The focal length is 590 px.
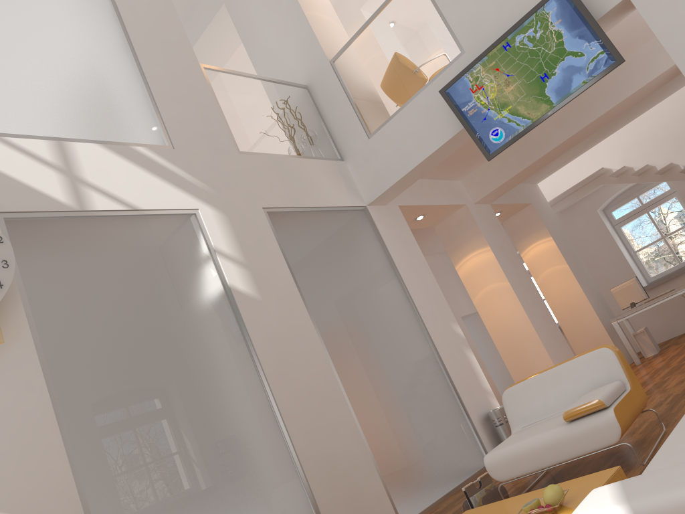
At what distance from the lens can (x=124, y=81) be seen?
16.9ft

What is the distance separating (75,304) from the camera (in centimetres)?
385

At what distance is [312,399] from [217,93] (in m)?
3.18

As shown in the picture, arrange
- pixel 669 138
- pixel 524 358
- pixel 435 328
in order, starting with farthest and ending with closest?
pixel 669 138
pixel 524 358
pixel 435 328

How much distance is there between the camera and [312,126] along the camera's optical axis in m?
6.76

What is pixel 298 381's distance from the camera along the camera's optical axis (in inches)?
186

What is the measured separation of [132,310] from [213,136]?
2084 millimetres

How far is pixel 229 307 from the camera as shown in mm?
4670

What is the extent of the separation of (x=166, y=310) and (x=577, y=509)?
3.34m

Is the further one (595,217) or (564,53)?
(595,217)

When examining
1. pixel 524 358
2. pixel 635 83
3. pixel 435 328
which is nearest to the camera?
pixel 435 328

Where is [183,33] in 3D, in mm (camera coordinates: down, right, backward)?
(-2265, -1608, -6006)

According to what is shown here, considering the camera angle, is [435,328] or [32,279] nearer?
[32,279]

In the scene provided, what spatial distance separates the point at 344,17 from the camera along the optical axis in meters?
9.51

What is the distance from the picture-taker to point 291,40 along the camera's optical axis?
7.21 metres

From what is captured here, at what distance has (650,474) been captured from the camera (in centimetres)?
153

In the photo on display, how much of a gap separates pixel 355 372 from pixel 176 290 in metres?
1.75

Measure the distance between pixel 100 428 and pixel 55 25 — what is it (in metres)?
3.39

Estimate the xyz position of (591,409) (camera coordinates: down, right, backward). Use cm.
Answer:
(89, 145, -347)

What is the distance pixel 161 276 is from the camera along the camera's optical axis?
4.40m

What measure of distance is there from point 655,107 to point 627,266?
2.85 metres

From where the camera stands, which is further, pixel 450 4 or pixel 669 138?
pixel 669 138

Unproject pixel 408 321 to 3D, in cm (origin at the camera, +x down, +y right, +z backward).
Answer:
(67, 68, -611)
